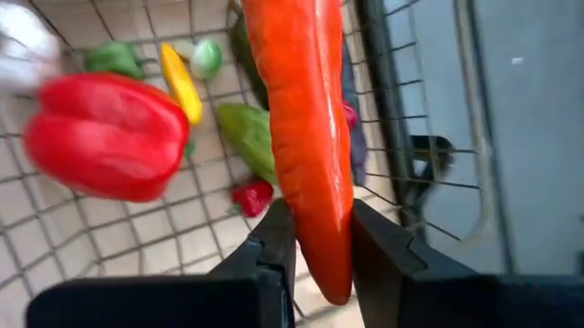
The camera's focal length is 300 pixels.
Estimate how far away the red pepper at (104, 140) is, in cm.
17.1
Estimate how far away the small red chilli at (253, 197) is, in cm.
25.0
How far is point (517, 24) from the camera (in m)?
1.559
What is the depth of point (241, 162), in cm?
25.8
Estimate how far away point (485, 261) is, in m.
1.610
